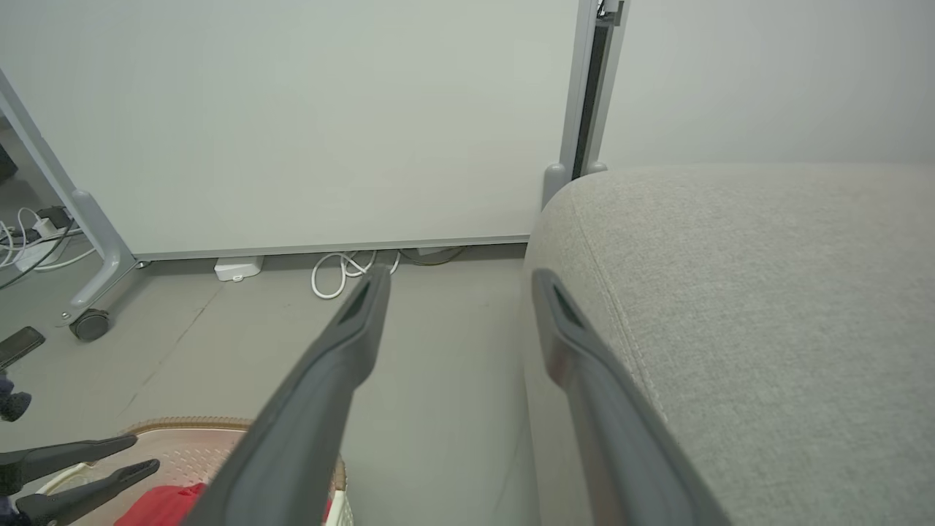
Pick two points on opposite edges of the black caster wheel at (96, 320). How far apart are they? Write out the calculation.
Real span ≈ 6.9 cm
Opposite edges: (77, 337), (107, 312)
Span in the image = √((107 − 77)² + (337 − 312)²) = 39 px
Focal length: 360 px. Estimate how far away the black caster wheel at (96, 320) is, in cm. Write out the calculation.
Distance from the camera = focal length × real span ÷ span in the image = 360 × 6.9 ÷ 39 = 63.7 cm
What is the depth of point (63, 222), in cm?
100.3
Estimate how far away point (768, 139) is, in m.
0.648
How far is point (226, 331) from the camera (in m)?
0.689
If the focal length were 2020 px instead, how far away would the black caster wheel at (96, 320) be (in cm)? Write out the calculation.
Distance from the camera = focal length × real span ÷ span in the image = 2020 × 6.9 ÷ 39 = 357.4 cm
